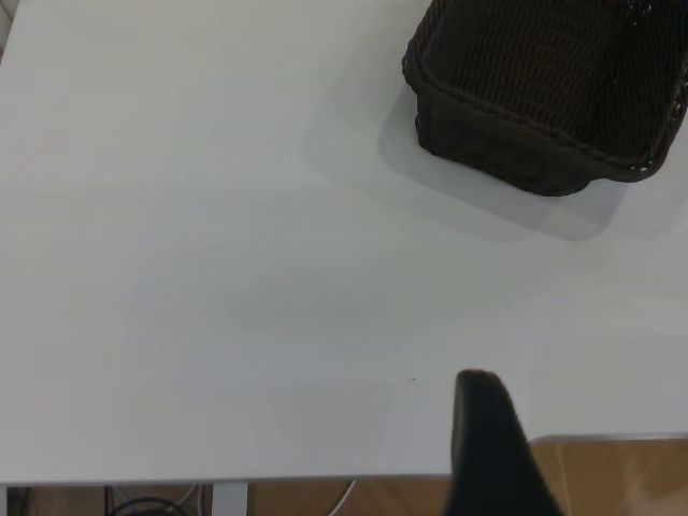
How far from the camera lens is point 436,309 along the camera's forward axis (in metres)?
0.508

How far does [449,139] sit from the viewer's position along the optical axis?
522 mm

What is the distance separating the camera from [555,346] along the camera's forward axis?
1.633 ft

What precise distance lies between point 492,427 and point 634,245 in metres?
0.483

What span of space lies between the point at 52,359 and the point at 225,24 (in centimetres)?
34.0

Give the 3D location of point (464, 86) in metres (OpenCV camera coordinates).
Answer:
(0.095, -0.151, 0.555)

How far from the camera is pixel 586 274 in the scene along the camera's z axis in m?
0.524

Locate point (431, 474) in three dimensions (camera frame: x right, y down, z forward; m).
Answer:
(0.055, 0.143, 0.453)

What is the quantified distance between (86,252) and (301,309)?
0.174m

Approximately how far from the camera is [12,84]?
1.907ft

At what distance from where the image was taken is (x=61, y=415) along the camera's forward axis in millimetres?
462

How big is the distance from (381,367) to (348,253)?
0.318ft

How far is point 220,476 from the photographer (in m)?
0.446

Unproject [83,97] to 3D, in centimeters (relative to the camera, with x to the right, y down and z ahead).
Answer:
(-23.3, -14.7, 57.8)

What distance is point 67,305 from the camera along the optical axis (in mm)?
497

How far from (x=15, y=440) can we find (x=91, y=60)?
335mm

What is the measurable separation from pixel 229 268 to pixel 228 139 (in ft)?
0.401

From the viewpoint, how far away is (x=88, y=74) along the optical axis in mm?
589
